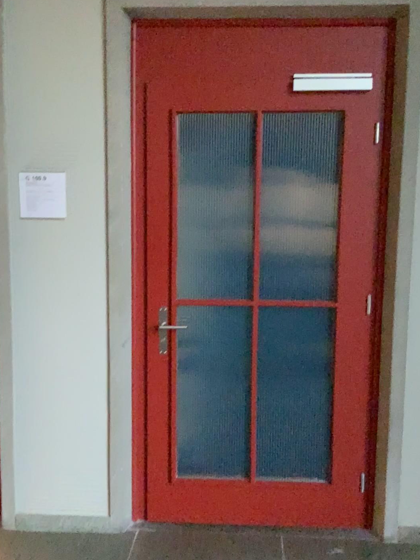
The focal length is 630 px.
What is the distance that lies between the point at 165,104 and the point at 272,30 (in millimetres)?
580

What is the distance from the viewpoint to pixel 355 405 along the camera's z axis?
2.99m

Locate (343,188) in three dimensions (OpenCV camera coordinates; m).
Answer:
(0.61, -0.41, 2.88)

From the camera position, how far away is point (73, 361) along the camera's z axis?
117 inches

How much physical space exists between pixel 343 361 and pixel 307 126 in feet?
3.59

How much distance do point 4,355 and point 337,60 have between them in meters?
2.05

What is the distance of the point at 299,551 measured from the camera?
289 centimetres

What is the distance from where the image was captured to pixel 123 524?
9.96 feet

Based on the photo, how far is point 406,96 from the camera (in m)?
2.78

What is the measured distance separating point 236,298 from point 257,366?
13.3 inches

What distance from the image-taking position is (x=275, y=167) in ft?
9.61

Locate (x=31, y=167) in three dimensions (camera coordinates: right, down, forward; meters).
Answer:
(-0.82, -0.51, 2.88)

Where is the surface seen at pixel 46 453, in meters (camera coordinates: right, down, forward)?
(-0.78, 0.83, 3.02)

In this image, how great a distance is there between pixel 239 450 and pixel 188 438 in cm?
25

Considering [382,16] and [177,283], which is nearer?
[382,16]

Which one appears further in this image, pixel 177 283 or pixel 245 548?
pixel 177 283

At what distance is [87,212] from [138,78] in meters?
0.65

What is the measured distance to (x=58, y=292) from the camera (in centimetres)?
294

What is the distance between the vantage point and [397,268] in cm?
286

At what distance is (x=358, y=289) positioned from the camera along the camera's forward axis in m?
2.93
